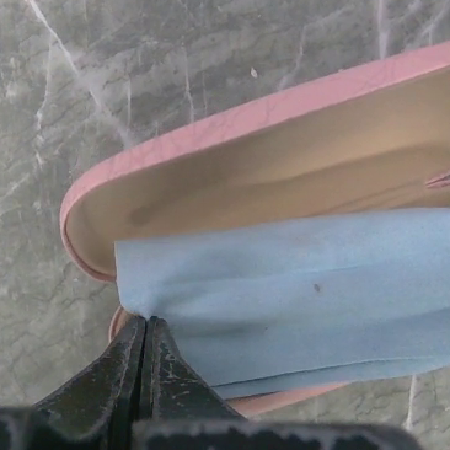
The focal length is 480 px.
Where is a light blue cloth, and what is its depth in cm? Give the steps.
Pixel: (379, 294)
Endpoints: (333, 217), (353, 381)
Size in the image = √((353 - 333)² + (381 - 217)²) = 165 px
True size ≈ 5.2 cm
Distance = focal length × true size / size in the image = 480 × 5.2 / 165 = 15.1 cm
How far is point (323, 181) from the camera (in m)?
0.17
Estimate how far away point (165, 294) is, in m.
0.15
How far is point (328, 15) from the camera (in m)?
0.19
